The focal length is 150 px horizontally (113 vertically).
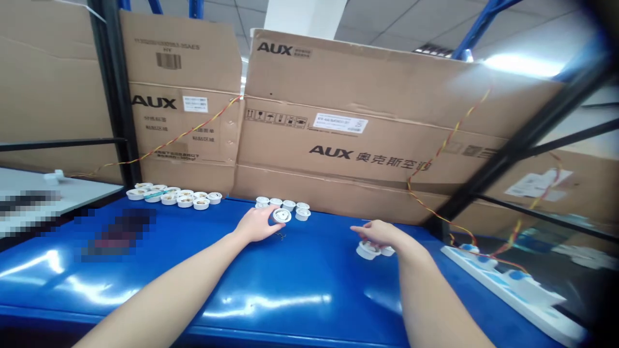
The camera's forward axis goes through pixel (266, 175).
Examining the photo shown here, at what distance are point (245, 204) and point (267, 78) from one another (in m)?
0.545

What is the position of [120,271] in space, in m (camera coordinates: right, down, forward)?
(-0.280, 0.244, 0.293)

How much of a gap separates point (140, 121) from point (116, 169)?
0.766 ft

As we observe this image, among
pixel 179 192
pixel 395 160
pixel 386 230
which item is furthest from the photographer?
pixel 179 192

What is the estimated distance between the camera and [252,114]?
450 millimetres

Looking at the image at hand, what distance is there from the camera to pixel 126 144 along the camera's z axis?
0.477 m

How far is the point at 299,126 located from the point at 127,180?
623 mm

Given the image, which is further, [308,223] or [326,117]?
[308,223]

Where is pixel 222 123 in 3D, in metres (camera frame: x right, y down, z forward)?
(-0.133, -0.200, 0.457)

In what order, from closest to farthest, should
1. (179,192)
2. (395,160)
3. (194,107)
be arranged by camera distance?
1. (194,107)
2. (395,160)
3. (179,192)

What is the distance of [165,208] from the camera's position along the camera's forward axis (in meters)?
0.482

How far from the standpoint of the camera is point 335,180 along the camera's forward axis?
528 mm

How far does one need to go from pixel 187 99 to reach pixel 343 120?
441 millimetres

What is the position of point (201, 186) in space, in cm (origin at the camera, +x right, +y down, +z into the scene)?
(-24.0, 5.5, 55.7)

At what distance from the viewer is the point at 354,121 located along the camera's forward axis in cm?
42.9

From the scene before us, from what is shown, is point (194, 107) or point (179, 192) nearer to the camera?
point (194, 107)

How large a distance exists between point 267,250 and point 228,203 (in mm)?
279

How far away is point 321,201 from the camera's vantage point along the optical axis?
56.9cm

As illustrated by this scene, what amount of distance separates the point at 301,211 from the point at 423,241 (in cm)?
48.5

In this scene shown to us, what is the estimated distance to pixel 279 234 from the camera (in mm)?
427

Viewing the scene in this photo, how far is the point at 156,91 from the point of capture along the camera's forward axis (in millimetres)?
417

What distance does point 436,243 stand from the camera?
563 mm
